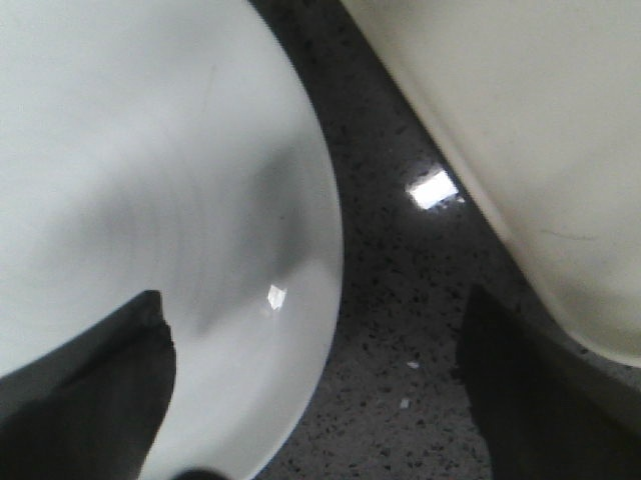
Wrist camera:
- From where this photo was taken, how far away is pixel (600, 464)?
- about 6.8 cm
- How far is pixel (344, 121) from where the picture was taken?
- about 13.4 cm
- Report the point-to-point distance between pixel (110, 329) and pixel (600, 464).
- about 8.1 cm
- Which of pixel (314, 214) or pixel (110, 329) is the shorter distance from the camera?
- pixel (110, 329)
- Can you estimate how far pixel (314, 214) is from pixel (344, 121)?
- about 2.7 cm
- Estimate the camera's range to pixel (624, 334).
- about 13.1 cm
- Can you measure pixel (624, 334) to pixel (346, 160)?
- about 8.7 cm
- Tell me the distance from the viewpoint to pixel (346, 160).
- about 13.5 cm
